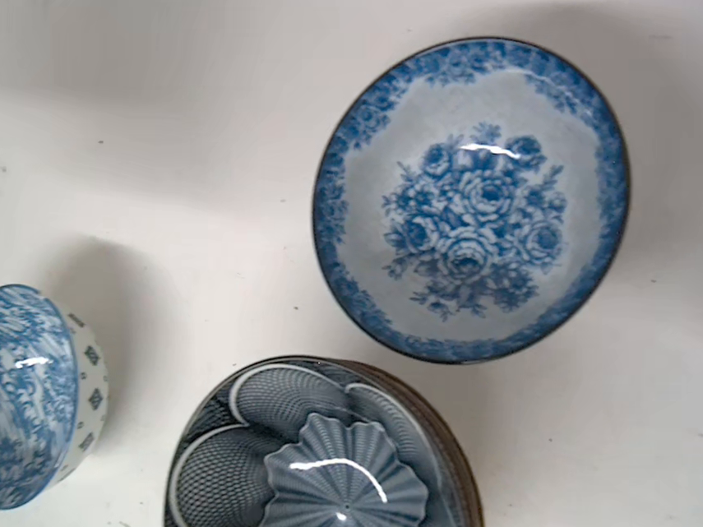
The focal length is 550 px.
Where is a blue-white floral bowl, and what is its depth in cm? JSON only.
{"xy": [470, 187], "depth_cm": 25.1}
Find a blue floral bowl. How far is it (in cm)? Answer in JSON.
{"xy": [322, 498], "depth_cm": 22.9}
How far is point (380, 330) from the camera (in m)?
0.218
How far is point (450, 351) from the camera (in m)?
0.206
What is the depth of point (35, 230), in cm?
39.8
